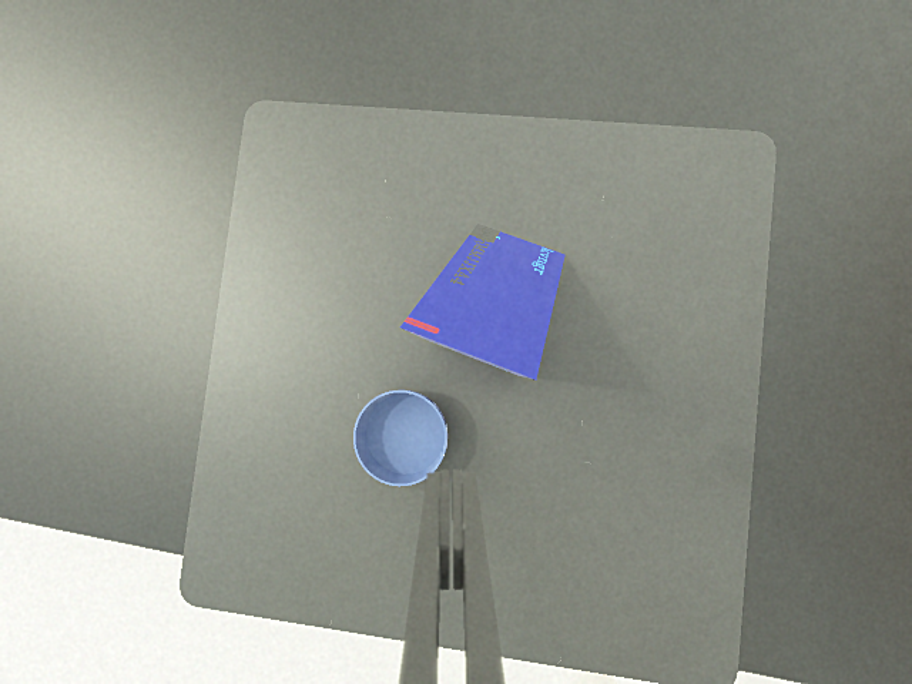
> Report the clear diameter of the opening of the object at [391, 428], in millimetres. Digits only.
58
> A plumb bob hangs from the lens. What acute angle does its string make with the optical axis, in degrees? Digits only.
6
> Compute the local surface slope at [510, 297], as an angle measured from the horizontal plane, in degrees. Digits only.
51
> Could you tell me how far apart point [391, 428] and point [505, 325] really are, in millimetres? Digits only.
125
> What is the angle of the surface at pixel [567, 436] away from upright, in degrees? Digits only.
90
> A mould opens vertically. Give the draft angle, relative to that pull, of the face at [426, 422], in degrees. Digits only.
90
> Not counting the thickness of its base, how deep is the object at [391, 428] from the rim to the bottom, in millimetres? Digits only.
19
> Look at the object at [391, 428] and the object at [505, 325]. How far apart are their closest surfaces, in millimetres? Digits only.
34
